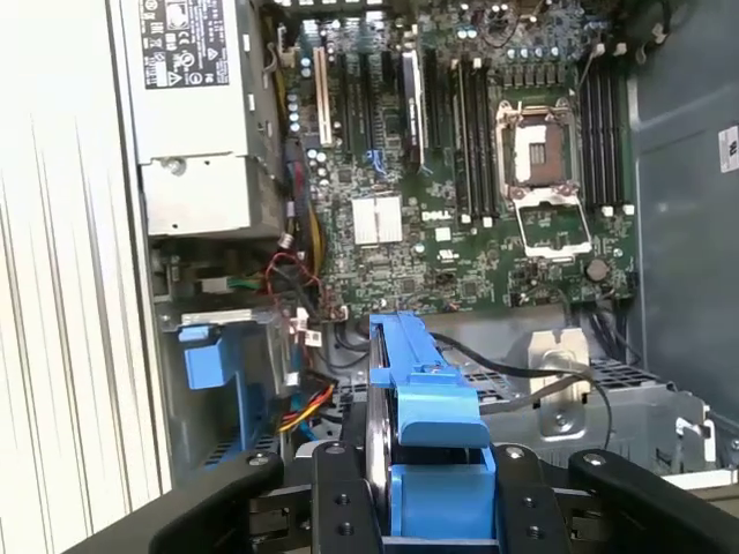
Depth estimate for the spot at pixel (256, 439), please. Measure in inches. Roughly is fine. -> 13 inches
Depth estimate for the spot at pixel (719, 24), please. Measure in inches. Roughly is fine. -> 13 inches
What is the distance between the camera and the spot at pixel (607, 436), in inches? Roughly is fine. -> 14 inches
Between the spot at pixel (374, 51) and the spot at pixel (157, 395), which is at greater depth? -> the spot at pixel (374, 51)
